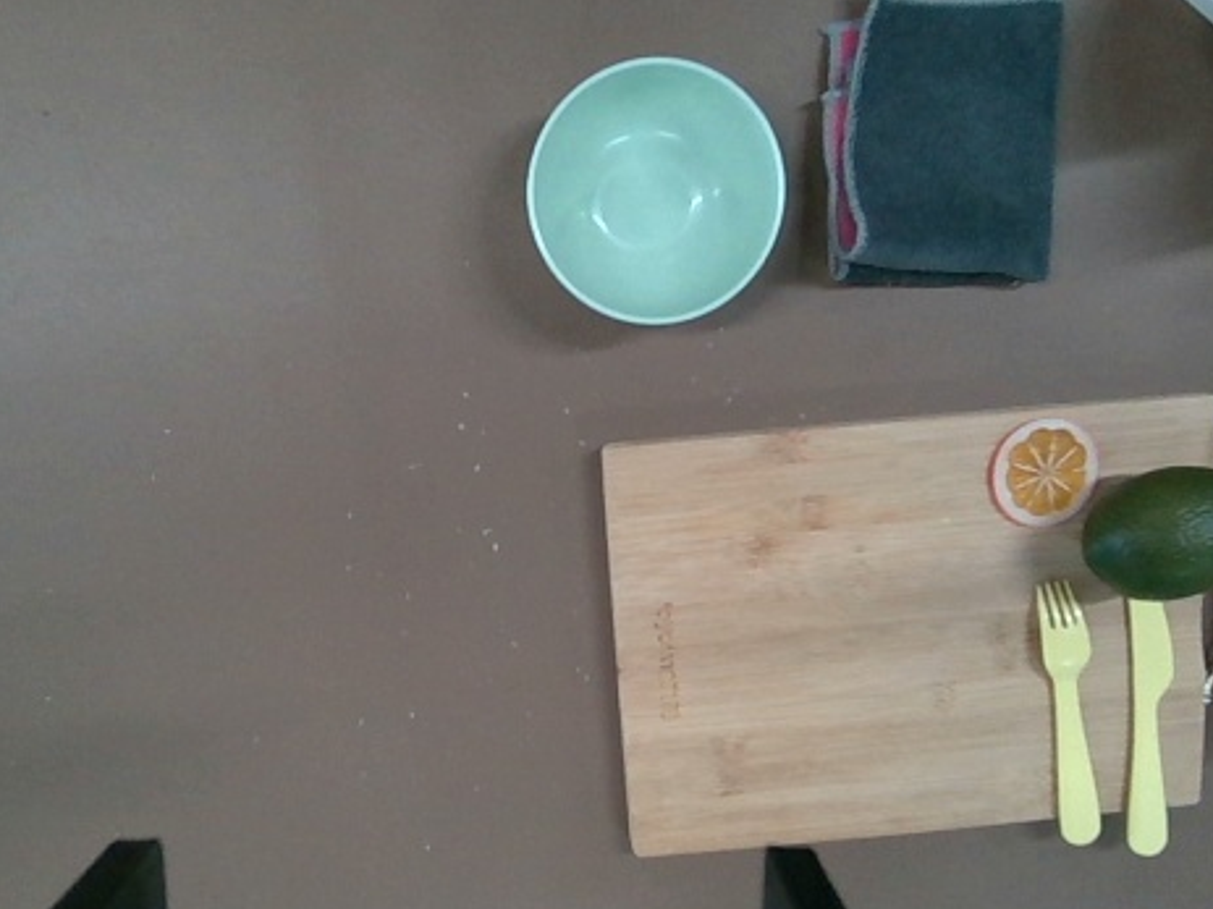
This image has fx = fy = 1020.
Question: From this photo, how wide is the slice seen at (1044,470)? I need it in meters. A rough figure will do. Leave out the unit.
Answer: 0.06

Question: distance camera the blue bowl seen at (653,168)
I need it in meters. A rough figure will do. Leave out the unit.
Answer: 0.50

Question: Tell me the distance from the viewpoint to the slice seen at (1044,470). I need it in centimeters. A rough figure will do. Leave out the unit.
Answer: 53

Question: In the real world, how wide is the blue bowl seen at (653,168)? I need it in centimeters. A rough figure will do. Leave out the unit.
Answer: 12

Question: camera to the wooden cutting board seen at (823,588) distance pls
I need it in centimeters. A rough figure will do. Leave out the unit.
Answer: 55

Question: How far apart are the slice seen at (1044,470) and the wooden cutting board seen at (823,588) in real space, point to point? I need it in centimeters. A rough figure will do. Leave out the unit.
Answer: 13

